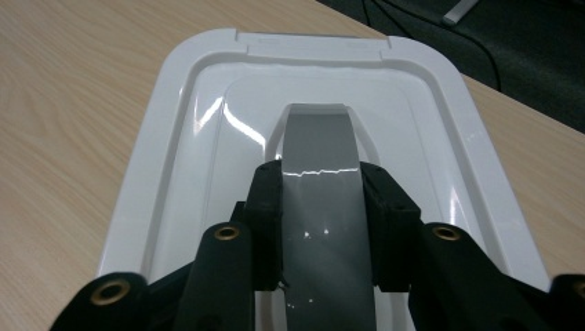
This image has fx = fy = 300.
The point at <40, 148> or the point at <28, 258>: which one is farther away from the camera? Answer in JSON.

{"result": "point at <40, 148>"}

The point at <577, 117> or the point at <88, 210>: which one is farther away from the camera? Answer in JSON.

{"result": "point at <577, 117>"}

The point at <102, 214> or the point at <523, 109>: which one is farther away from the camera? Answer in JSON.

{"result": "point at <523, 109>"}

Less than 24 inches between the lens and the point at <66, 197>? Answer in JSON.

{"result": true}

